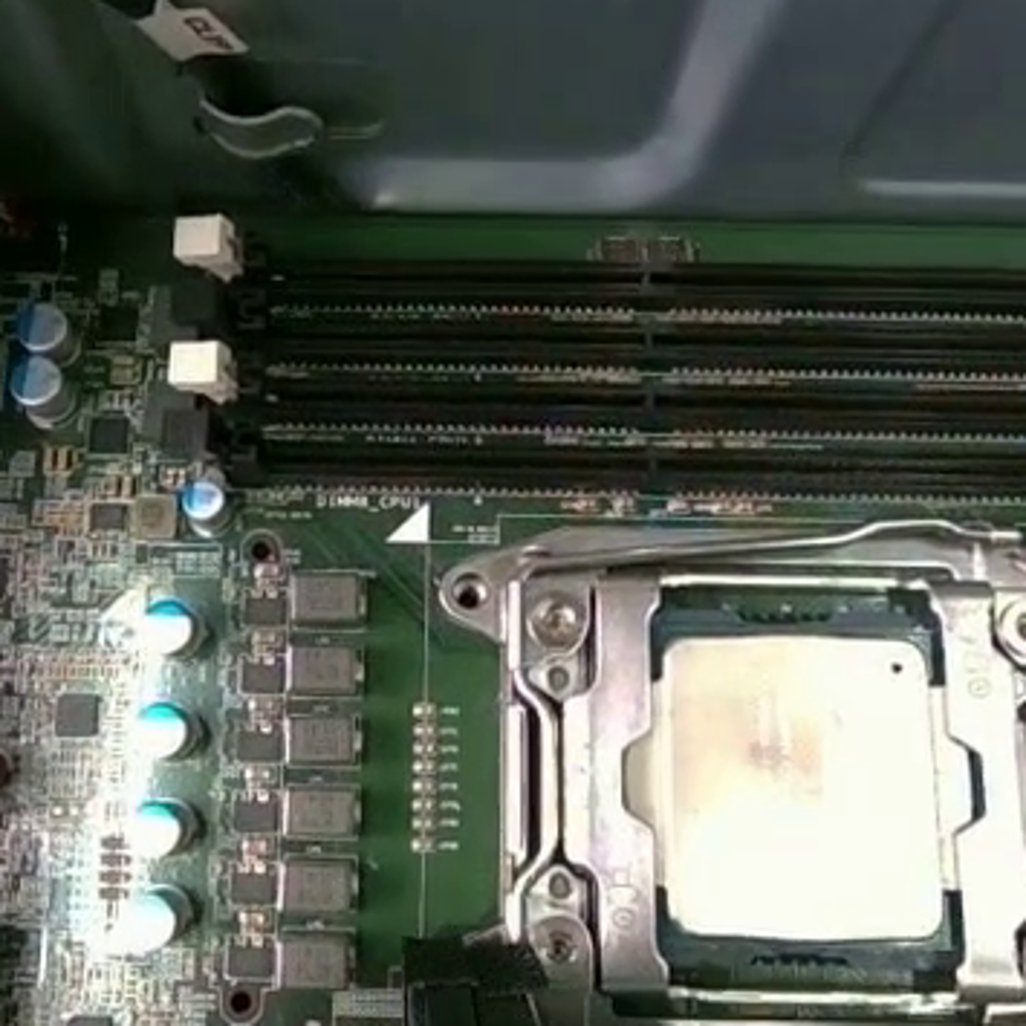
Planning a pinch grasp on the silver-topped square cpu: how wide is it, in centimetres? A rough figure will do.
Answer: roughly 5 cm
